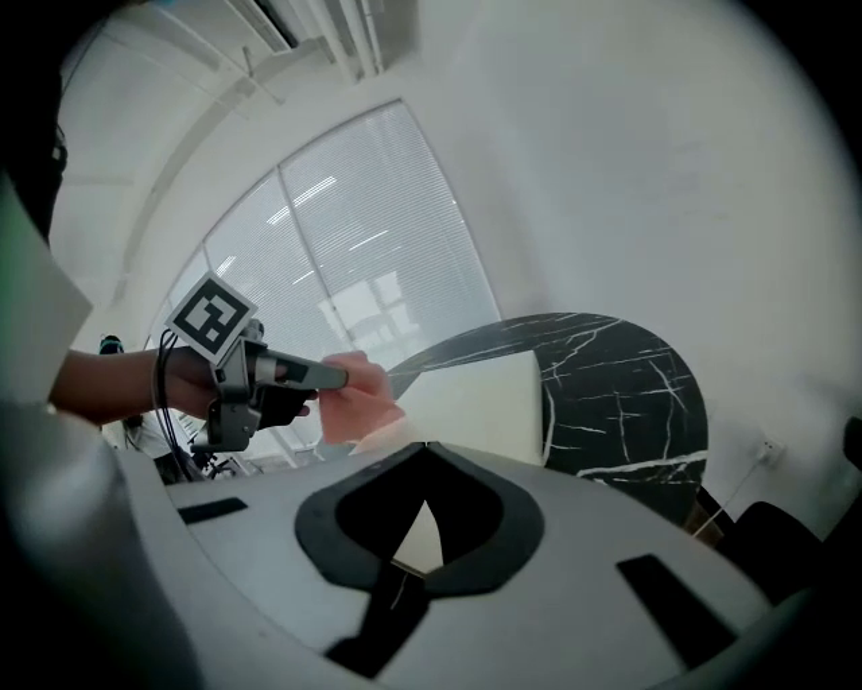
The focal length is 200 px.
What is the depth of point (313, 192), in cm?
118.3
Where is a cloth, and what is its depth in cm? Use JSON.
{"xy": [354, 410], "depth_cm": 24.5}
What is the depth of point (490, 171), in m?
1.04
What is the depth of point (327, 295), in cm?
138.0
